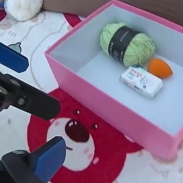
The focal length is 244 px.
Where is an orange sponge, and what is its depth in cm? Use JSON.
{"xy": [159, 67], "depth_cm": 49.4}
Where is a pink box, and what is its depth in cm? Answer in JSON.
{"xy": [117, 117], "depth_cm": 40.4}
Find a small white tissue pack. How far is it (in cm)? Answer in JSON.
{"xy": [141, 82], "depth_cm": 48.5}
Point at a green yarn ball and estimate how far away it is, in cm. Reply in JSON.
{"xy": [127, 40], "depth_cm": 49.3}
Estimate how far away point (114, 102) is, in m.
0.37
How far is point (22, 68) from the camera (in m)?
0.24
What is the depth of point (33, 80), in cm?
53.0
